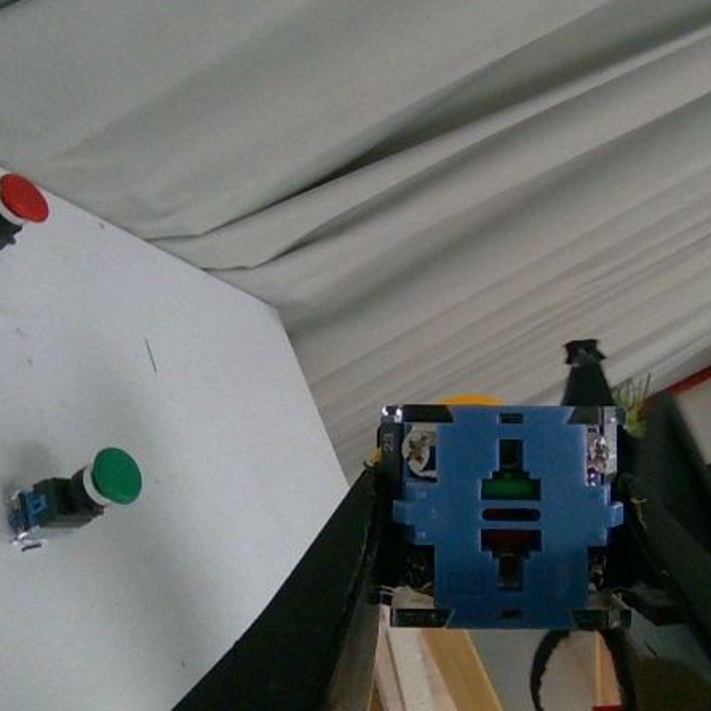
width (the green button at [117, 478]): 4 centimeters
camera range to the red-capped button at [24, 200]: 44 centimeters
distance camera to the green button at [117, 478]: 39 centimeters
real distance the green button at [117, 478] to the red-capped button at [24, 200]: 21 centimeters
